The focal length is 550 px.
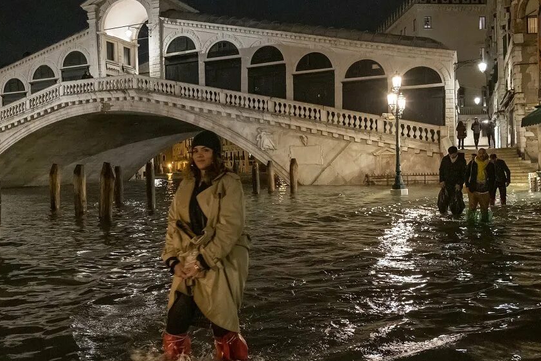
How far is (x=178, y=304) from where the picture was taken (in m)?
3.27

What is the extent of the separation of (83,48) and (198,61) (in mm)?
6941

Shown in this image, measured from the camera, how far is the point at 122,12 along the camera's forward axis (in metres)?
29.7

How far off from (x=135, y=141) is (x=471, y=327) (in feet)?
97.3

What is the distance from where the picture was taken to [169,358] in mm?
3514

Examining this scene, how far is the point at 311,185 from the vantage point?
22754mm

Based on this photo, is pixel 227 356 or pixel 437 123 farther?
pixel 437 123

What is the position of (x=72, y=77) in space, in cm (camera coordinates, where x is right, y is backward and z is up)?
(-1087, -2999, 565)

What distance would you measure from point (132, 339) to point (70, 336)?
0.51m

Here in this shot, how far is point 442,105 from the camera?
23.4 meters

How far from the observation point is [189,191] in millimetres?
3294

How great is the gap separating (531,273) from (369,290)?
1.98m

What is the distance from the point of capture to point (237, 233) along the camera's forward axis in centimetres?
314

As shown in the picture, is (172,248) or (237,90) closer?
(172,248)

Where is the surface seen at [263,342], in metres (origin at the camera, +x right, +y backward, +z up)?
(-0.05, -3.99, -1.18)

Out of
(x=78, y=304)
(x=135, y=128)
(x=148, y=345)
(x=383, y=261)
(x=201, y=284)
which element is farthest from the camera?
(x=135, y=128)

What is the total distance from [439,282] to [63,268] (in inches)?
181

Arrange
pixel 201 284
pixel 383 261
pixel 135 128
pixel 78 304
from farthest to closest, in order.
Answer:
1. pixel 135 128
2. pixel 383 261
3. pixel 78 304
4. pixel 201 284

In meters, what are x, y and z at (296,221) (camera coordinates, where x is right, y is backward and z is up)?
(0.53, -11.38, -0.85)

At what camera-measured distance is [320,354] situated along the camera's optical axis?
147 inches

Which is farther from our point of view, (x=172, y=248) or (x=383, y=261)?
(x=383, y=261)

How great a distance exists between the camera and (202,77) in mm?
27212

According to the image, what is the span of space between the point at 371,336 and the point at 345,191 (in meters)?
15.2
